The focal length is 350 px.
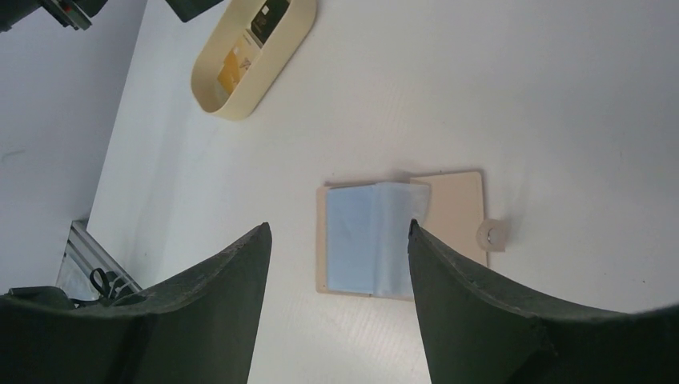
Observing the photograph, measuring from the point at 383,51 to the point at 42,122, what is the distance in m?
0.651

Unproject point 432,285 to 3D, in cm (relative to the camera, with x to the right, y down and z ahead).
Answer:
(2.8, 2.9, 10.8)

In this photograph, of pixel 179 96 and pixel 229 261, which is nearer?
pixel 229 261

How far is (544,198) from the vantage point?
24.2 centimetres

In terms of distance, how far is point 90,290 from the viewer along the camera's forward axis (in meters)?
0.626

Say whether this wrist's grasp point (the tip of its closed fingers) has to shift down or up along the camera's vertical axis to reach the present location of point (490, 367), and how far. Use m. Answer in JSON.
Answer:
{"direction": "down", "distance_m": 0.018}

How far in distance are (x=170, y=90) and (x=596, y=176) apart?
569 millimetres

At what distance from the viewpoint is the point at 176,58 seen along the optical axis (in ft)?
1.803

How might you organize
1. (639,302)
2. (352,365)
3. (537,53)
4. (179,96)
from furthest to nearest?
(179,96) → (352,365) → (537,53) → (639,302)

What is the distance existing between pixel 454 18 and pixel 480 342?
0.959 ft

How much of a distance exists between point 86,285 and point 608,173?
79.8 cm

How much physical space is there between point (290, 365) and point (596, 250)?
0.292 metres

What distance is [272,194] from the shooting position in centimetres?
39.3

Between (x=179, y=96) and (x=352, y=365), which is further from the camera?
(x=179, y=96)

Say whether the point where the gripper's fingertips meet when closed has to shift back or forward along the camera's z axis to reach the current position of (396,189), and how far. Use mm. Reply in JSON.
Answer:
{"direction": "forward", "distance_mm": 144}

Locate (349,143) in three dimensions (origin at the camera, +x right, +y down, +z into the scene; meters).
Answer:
(0.007, -0.048, 0.341)

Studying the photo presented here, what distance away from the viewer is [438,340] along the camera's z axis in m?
0.102

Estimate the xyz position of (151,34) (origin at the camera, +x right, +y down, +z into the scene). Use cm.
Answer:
(-34.0, -28.0, 60.8)

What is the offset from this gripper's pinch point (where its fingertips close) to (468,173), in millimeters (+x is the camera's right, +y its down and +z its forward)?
(101, -32, 123)

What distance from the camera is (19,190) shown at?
625mm

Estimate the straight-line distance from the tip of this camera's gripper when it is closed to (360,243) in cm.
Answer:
17.3

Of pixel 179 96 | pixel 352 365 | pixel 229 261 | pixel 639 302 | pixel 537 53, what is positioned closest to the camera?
pixel 229 261

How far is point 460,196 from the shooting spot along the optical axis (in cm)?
27.5

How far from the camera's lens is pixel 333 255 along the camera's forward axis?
33.6 cm

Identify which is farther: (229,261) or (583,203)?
(583,203)

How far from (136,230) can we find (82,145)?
26.3 cm

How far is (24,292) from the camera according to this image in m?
0.430
